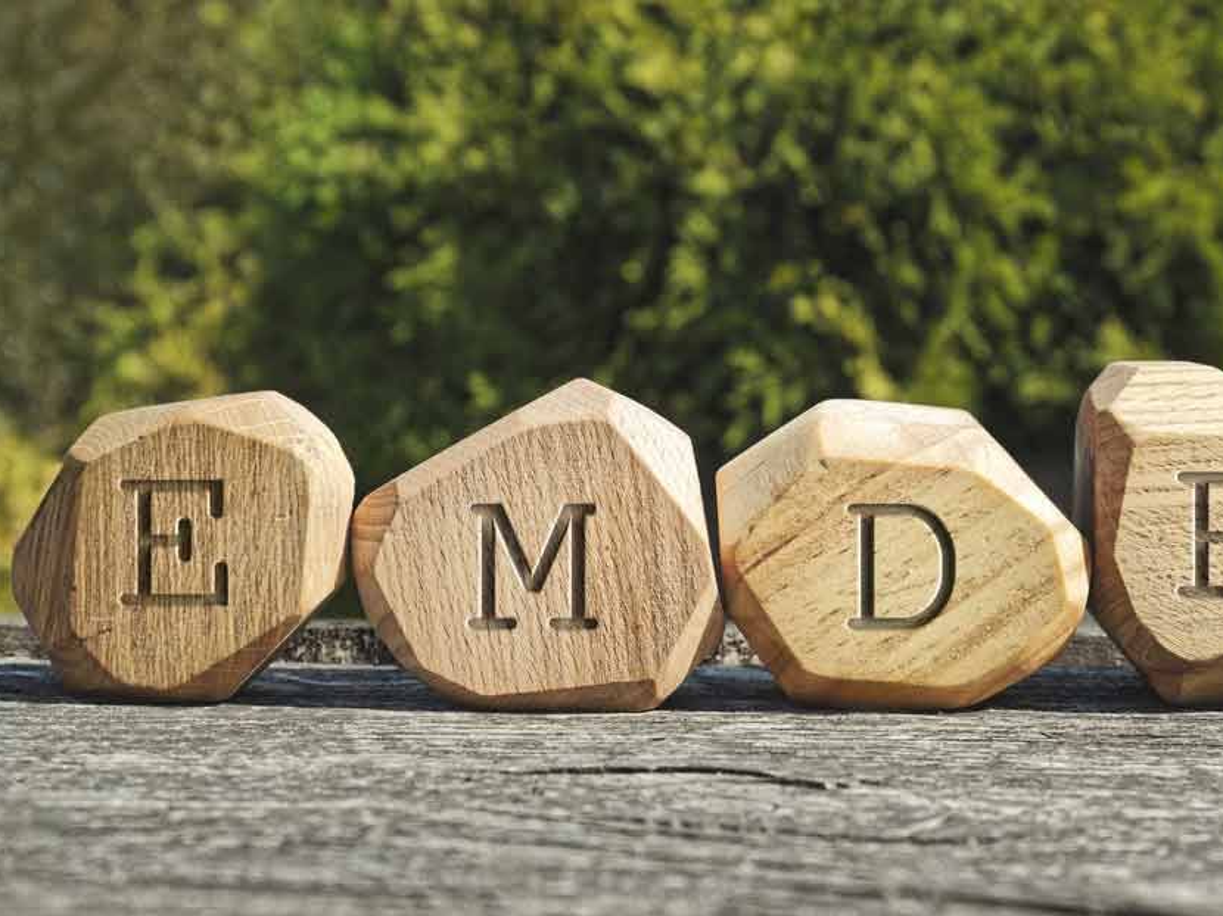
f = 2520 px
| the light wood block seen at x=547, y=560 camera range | 14.4 inches. |
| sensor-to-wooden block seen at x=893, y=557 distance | 14.4 inches. |
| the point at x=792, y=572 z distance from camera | 14.4 inches. |
